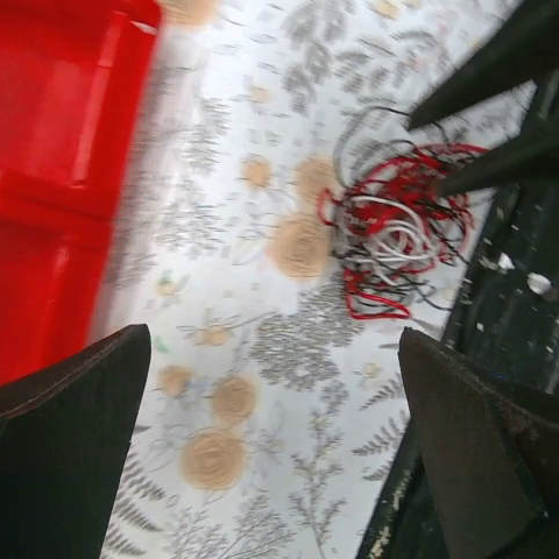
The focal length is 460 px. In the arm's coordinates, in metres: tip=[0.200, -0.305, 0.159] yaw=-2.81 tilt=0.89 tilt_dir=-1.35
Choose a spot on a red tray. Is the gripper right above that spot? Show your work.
Red tray: at (29, 84)
Spot straight below the gripper: (247, 312)
Offset right in the image: about -0.129 m
Offset up in the image: about 0.134 m
Image right, in the arm's axes = (cos(yaw), sin(yaw)) = (cos(-2.81), sin(-2.81)) = (-0.946, -0.326)
Image up, in the arm's axes = (-sin(yaw), cos(yaw)) = (0.326, -0.946)
Move = offset right * image right + offset up * image up = -0.129 * (-0.946, -0.326) + 0.134 * (0.326, -0.946) = (0.166, -0.085) m
Goal = tip + move = (0.200, -0.305) + (0.166, -0.085) = (0.366, -0.390) m
Length of the move = sqrt(0.166^2 + (-0.085)^2) = 0.186 m
Lined up (within 0.02 m)? 0.186 >= 0.02, so no
